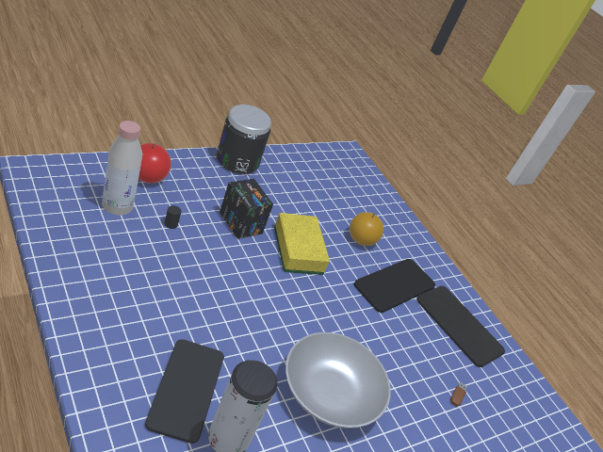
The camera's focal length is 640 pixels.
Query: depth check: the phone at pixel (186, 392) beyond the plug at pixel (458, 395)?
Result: No.
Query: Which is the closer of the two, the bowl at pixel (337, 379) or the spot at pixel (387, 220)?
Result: The bowl at pixel (337, 379).
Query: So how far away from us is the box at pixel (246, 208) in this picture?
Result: Roughly 40.4 in.
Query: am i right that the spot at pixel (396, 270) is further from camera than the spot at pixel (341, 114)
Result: No.
